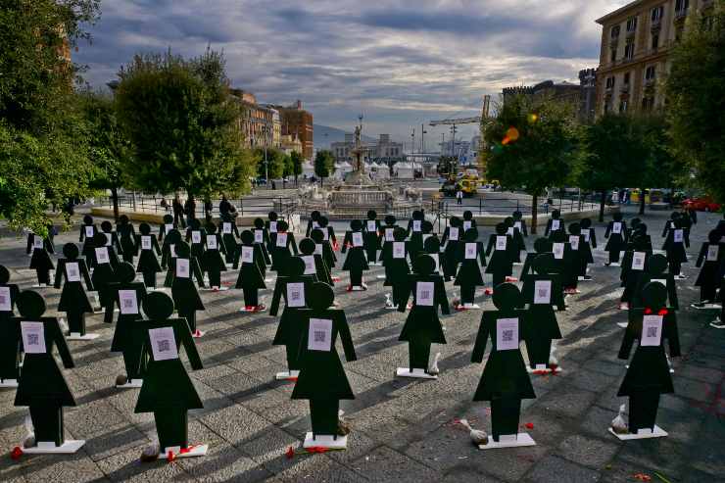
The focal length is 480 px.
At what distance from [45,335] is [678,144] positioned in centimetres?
1257

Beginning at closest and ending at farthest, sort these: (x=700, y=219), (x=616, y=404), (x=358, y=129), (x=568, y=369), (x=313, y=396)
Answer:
(x=313, y=396), (x=616, y=404), (x=568, y=369), (x=700, y=219), (x=358, y=129)

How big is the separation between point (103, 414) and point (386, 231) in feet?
25.8

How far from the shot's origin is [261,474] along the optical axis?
4.75 meters

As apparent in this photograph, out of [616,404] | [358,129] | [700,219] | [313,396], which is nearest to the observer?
[313,396]

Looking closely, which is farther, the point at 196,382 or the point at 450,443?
the point at 196,382

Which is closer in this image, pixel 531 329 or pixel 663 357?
pixel 663 357

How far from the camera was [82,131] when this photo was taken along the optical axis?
35.7 ft

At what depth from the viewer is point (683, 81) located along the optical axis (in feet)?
34.8

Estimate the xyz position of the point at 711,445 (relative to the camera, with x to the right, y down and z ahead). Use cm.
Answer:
(380, 222, 526)

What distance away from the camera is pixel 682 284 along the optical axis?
12.8 metres

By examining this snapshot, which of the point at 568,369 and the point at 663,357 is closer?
the point at 663,357

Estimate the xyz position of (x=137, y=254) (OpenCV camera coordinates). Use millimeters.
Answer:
(-6630, 376, 14258)

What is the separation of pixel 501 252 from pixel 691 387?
15.2 feet

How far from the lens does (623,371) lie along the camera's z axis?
23.8 ft

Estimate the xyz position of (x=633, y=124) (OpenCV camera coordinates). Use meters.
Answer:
(14.53, -6.25, 25.94)

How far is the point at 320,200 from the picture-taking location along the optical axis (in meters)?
34.2

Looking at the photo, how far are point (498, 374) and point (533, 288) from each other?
2.08m

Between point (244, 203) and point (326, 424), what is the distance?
36396 millimetres

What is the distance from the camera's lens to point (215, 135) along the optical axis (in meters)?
18.4

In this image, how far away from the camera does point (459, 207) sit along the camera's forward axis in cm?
3550

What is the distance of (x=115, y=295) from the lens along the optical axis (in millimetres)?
7480

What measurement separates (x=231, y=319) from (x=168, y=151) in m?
10.6
